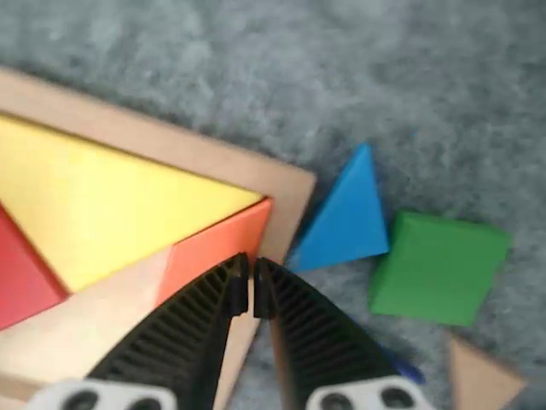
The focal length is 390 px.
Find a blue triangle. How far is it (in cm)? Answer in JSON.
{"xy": [345, 218], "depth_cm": 11.7}
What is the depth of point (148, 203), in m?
0.114
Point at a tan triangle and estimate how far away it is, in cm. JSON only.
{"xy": [480, 373], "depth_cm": 13.7}
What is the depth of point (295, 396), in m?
0.076
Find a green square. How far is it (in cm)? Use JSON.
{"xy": [439, 266], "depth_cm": 12.1}
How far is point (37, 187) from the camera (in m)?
0.114
